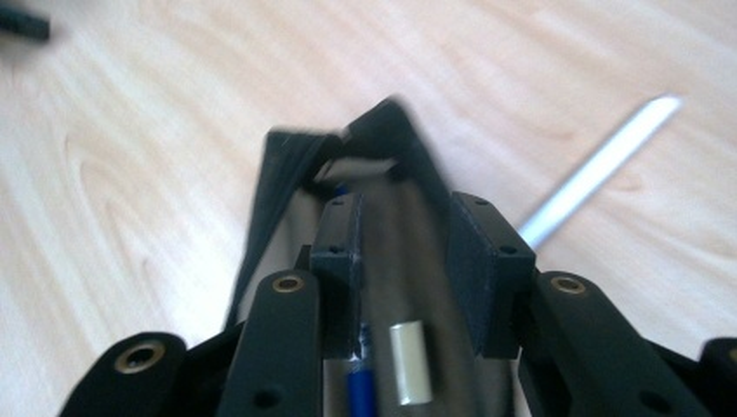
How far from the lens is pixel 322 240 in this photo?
8.1 centimetres

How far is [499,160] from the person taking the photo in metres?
0.21

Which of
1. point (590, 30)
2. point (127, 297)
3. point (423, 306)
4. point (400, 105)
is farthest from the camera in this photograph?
point (590, 30)

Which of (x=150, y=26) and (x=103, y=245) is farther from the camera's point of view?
(x=150, y=26)

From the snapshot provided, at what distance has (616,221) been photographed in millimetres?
190

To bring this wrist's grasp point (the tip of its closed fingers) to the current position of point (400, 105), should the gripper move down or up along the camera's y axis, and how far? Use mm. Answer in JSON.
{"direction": "up", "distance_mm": 50}

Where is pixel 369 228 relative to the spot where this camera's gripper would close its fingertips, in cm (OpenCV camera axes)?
(-0.8, 0.4, 9.1)

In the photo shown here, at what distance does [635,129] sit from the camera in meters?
0.21

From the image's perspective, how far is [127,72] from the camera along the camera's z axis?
0.27m

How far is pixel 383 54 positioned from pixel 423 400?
0.20m

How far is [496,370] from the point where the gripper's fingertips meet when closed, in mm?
102

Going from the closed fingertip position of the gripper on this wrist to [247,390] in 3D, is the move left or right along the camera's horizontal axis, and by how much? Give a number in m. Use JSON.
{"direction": "left", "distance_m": 0.024}

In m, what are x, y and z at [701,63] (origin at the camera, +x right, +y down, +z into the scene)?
(0.192, -0.083, 0.216)

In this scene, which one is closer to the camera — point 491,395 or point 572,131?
point 491,395

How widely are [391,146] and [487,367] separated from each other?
0.357 feet

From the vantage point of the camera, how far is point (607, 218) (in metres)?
0.19

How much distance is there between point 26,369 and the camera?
201 millimetres

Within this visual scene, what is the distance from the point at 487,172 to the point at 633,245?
0.259 ft

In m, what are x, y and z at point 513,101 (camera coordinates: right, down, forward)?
(0.086, -0.063, 0.222)

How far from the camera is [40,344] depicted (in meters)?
0.20

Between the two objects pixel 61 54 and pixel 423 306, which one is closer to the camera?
pixel 423 306

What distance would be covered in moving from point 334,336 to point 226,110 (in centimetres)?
20.9

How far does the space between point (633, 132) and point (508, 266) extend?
186mm

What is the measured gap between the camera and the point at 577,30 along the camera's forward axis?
0.769ft

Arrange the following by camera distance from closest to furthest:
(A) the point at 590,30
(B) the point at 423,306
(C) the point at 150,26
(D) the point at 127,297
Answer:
(B) the point at 423,306, (D) the point at 127,297, (A) the point at 590,30, (C) the point at 150,26

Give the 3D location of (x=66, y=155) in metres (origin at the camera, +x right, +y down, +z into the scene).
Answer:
(-0.201, -0.035, 0.251)

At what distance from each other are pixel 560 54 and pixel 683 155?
0.09m
